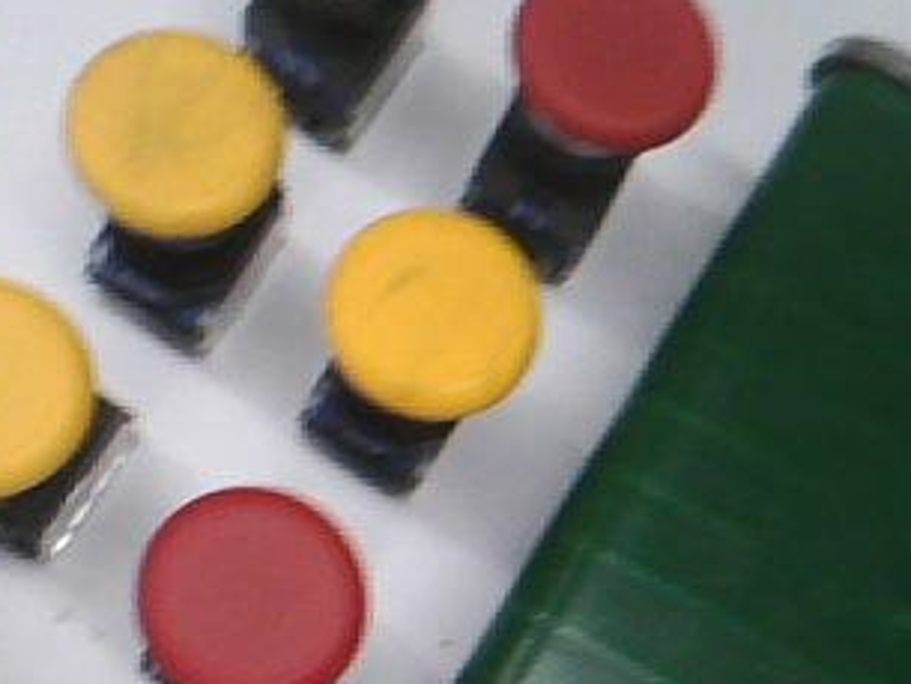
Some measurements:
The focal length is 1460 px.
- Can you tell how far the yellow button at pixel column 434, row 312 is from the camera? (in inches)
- 10.0in
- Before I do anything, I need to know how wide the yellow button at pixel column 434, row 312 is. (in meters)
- 0.037m
